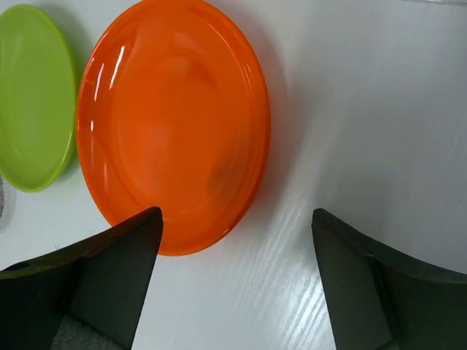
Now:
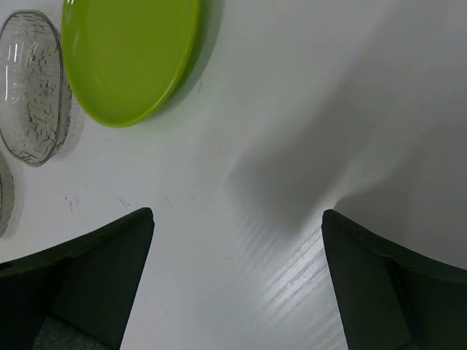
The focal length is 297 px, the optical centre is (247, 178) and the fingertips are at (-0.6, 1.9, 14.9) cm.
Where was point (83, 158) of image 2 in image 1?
[21, 225]
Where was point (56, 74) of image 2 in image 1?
out of view
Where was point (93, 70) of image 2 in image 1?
[9, 145]
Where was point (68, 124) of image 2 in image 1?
[3, 198]
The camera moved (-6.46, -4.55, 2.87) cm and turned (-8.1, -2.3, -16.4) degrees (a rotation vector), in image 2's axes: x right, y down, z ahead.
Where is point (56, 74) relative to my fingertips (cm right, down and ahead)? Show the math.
Same point in image 1: out of view, so can't triangulate
Estimated depth ≈ 28.6 cm
Right of the camera ≈ -18.7 cm
Down from the camera ≈ -10.2 cm
Offset = (right, down, depth) - fingertips = (-18.7, -10.2, 28.6) - (-0.6, 1.9, 14.9) = (-18.1, -12.1, 13.7) cm
If I closed now, would that point be between the fingertips? no
